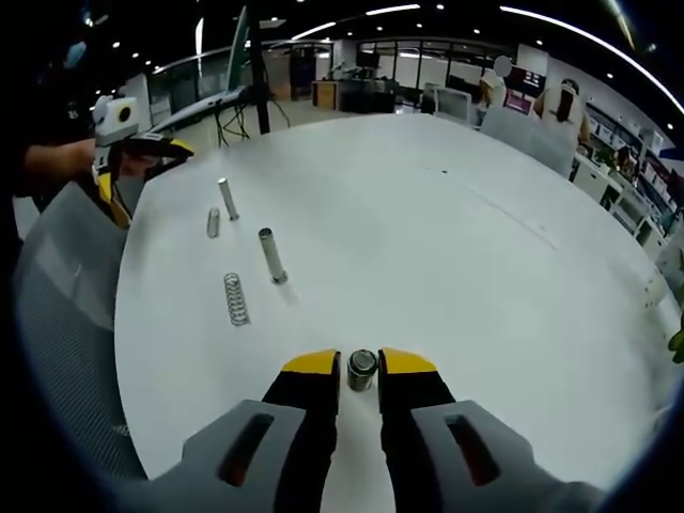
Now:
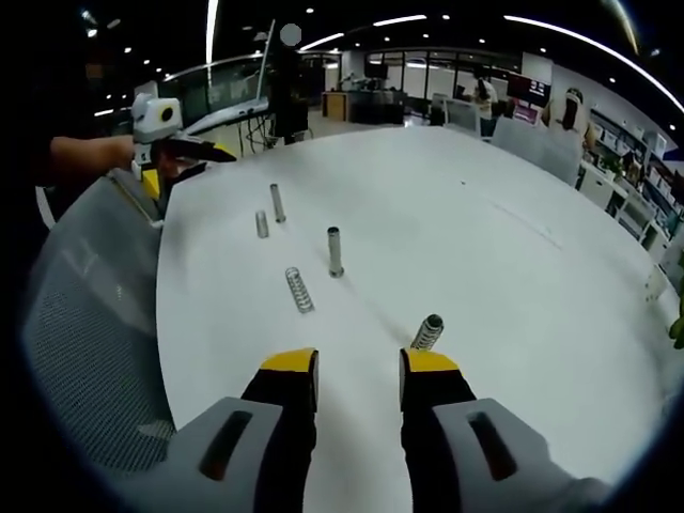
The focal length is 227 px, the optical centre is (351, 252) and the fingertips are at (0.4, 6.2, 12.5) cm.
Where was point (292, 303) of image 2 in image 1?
[227, 314]
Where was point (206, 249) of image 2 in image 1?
[164, 249]
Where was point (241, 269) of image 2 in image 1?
[187, 273]
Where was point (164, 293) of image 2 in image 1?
[123, 298]
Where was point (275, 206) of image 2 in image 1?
[226, 204]
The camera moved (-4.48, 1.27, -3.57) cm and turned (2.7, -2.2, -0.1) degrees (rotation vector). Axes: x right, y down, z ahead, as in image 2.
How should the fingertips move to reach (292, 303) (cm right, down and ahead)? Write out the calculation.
Match in image 1: (227, 314)
Lens distortion: too large to triangulate
Depth by eye ≈ 21.8 cm
Right of the camera ≈ -5.8 cm
Down from the camera ≈ 5.1 cm
From the fingertips = (right, down, depth) - fingertips = (-5.8, 5.1, 21.8) - (0.4, 6.2, 12.5) = (-6.2, -1.1, 9.3) cm
Would the fingertips close on that exact spot? no
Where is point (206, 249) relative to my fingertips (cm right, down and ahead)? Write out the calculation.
Match in image 1: (164, 249)
Lens distortion: too large to triangulate
Depth by eye ≈ 27.8 cm
Right of the camera ≈ -20.7 cm
Down from the camera ≈ -0.4 cm
From the fingertips = (right, down, depth) - fingertips = (-20.7, -0.4, 27.8) - (0.4, 6.2, 12.5) = (-21.1, -6.6, 15.3) cm
Would the fingertips close on that exact spot? no
